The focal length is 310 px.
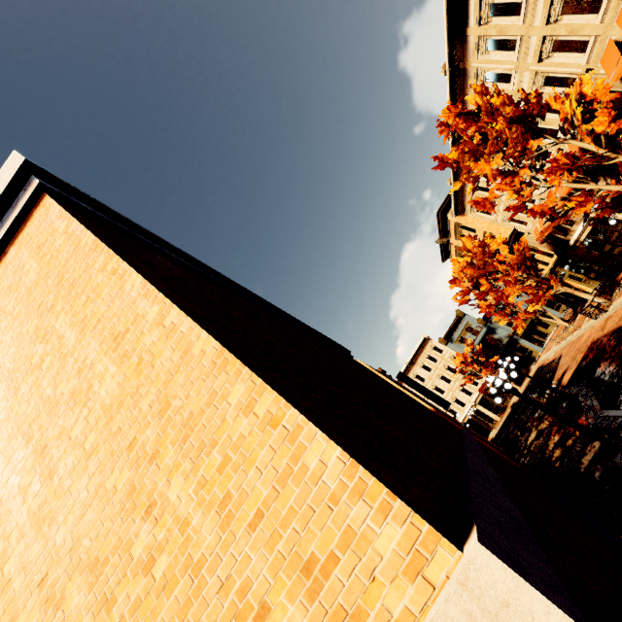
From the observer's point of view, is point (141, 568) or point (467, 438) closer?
point (141, 568)

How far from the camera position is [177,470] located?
2.05m

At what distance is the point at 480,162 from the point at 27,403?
54.9 ft

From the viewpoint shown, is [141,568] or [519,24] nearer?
[141,568]

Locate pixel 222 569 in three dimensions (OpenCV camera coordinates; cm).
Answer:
(-50, 144, 173)

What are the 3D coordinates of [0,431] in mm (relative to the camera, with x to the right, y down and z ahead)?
(-3050, 1179, 3055)

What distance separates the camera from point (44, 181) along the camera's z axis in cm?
456

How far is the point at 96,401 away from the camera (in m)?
2.58

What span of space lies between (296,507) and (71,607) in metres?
1.84

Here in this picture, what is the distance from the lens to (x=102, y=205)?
5.25m

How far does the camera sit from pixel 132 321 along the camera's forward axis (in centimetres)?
270

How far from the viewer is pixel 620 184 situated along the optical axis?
520 inches

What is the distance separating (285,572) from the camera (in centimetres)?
159

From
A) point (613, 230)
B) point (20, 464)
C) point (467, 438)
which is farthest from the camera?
point (613, 230)

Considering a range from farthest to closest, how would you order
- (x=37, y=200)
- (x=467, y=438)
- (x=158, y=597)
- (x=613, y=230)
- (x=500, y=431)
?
(x=500, y=431) → (x=613, y=230) → (x=467, y=438) → (x=37, y=200) → (x=158, y=597)

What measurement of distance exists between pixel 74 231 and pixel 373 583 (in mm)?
4342

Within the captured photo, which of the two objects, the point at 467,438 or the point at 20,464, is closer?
the point at 20,464

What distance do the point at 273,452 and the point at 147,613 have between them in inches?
48.4

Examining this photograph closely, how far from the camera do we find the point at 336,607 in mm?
1452

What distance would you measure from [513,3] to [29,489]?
73.8 ft

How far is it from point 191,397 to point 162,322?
72 cm

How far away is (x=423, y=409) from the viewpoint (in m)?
10.3

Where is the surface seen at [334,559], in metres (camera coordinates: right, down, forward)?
(0.12, 1.21, 1.51)
